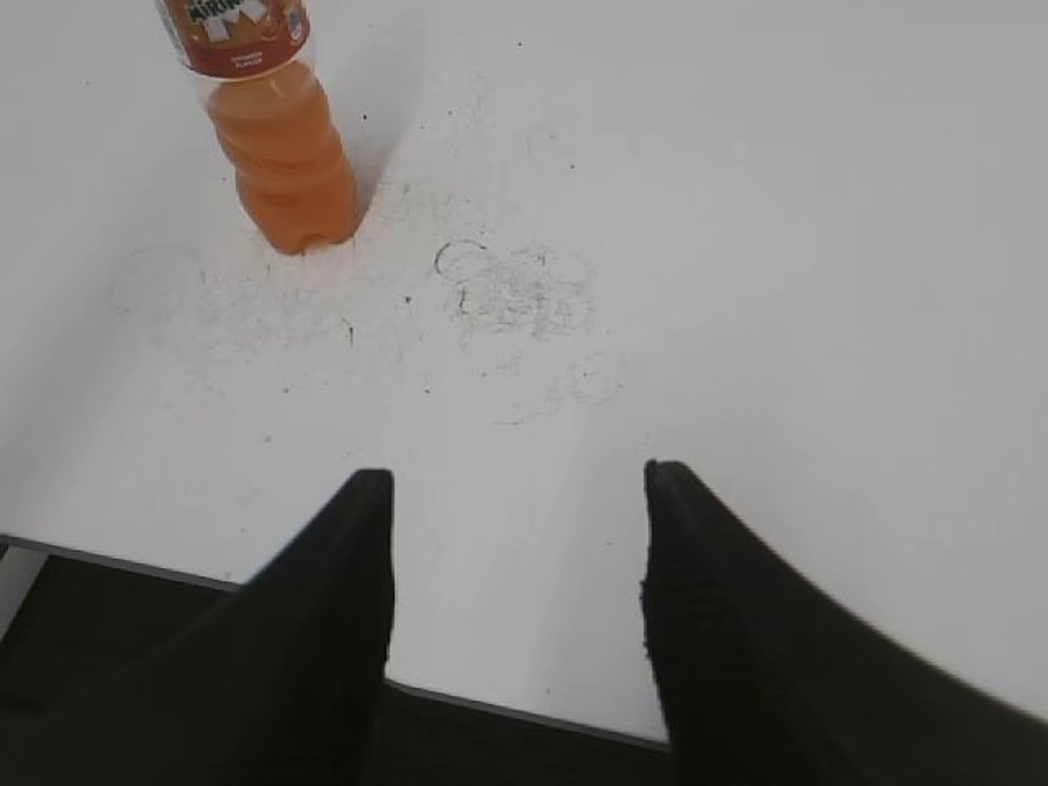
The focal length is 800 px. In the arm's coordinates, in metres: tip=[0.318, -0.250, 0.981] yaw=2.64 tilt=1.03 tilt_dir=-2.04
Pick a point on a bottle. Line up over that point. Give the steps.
Bottle: pixel (249, 49)
Going straight down, the gripper lands at: (548, 758)
Gap right in the image: about -0.104 m
Gap up in the image: about 0.234 m
Image right, in the arm's axes = (cos(yaw), sin(yaw)) = (cos(2.64), sin(2.64)) = (-0.877, 0.481)
Image up, in the arm's axes = (-sin(yaw), cos(yaw)) = (-0.481, -0.877)
Move = gap right * image right + gap up * image up = -0.104 * (-0.877, 0.481) + 0.234 * (-0.481, -0.877) = (-0.021, -0.255) m
Target = tip + move = (0.318, -0.250) + (-0.021, -0.255) = (0.297, -0.505) m
Distance to move = sqrt((-0.021)^2 + (-0.255)^2) = 0.256 m
Lined up before the move (within 0.02 m)? 0.256 >= 0.02, so no
